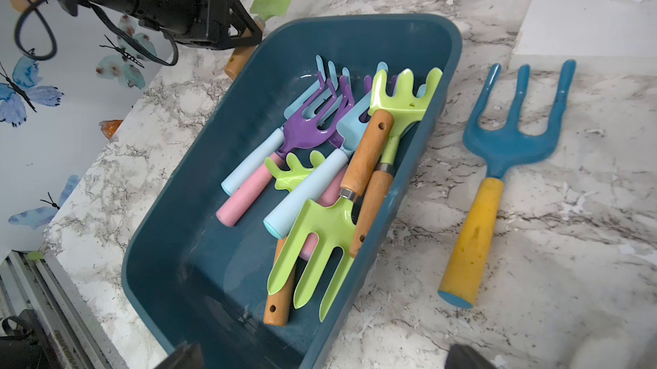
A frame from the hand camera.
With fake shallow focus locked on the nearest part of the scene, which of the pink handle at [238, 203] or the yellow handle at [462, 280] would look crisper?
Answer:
The yellow handle.
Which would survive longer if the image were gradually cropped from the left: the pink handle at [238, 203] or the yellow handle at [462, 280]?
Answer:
The yellow handle.
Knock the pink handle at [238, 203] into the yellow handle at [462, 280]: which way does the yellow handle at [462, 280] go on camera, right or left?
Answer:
Right.
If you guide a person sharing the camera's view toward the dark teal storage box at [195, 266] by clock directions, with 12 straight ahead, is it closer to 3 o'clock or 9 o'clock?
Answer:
9 o'clock.
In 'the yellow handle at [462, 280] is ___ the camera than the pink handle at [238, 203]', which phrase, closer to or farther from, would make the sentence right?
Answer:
Closer to.
